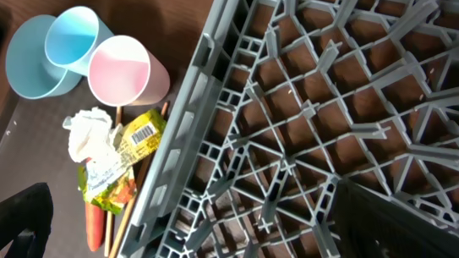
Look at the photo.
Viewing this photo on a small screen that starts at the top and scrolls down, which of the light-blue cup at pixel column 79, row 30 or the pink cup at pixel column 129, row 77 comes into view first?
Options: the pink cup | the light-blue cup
the light-blue cup
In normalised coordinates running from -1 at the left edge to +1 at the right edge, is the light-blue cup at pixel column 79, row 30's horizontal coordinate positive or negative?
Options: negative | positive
negative
